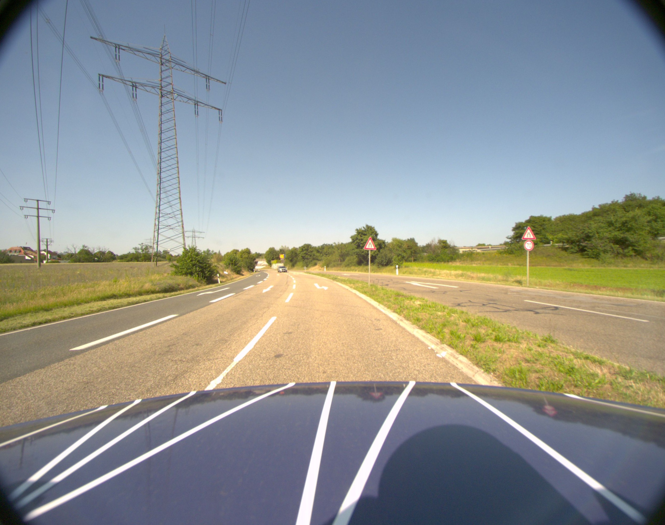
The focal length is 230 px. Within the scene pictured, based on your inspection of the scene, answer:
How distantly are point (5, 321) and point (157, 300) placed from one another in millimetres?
4984

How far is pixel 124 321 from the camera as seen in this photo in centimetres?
775

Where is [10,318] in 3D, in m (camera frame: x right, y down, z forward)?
(-11.06, 1.84, 8.00)

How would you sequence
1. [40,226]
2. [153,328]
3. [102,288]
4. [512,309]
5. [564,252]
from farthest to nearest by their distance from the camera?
[40,226]
[564,252]
[102,288]
[512,309]
[153,328]

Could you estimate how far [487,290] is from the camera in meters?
12.5

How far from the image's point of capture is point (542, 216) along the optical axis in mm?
77831

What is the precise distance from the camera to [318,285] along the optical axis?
18.0 m

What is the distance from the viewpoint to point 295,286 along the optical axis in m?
18.3

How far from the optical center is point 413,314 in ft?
21.4

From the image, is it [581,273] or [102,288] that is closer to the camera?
[102,288]

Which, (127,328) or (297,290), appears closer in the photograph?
(127,328)

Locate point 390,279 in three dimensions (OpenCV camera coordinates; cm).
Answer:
(551, 138, 2280)

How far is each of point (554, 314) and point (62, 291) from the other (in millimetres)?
23069

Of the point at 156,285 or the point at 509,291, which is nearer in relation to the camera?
the point at 509,291

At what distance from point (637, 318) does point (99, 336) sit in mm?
13992

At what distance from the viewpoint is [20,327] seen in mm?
7045

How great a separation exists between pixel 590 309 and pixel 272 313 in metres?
10.3

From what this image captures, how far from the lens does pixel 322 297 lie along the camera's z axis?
11.6 metres

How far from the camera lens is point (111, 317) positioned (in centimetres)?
846

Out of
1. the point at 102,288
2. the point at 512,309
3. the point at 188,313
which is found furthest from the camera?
the point at 102,288

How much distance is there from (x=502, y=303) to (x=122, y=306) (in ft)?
51.7

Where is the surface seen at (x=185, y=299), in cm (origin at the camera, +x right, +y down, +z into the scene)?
(-815, 189, 1280)

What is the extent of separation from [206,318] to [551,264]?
50.7 meters
